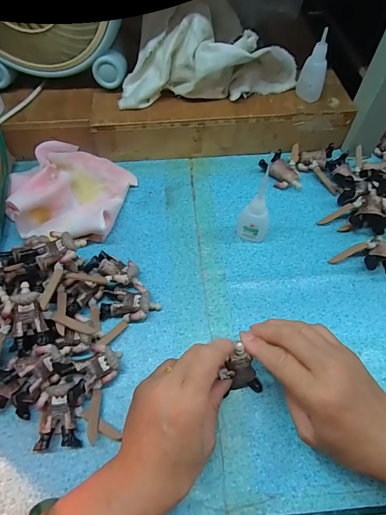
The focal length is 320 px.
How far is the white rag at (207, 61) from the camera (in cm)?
40.9
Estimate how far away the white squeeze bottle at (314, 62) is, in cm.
40.4
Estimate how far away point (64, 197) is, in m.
0.36
